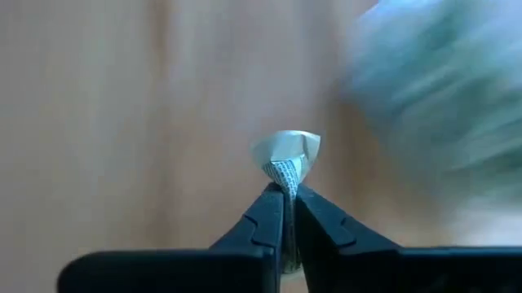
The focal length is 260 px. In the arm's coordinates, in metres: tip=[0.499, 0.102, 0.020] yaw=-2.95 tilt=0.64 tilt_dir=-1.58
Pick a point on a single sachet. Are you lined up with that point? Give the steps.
Single sachet: pixel (287, 157)
Spot straight below the gripper: (276, 197)
Error right in the picture ≈ -0.003 m
Error up in the picture ≈ 0.012 m
Picture right, in the arm's axes = (cos(yaw), sin(yaw)) = (cos(-2.95), sin(-2.95)) = (-0.982, -0.190)
Picture up, in the arm's axes = (-sin(yaw), cos(yaw)) = (0.190, -0.982)
Move = error right × picture right + error up × picture up = -0.003 × (-0.982, -0.190) + 0.012 × (0.190, -0.982) = (0.005, -0.011) m
New position = tip + move = (0.499, 0.102) + (0.005, -0.011) = (0.504, 0.091) m
Length of the move = √(0.005² + (-0.011)²) = 0.012 m
Lined up (within 0.02 m)? 0.012 < 0.02, so yes
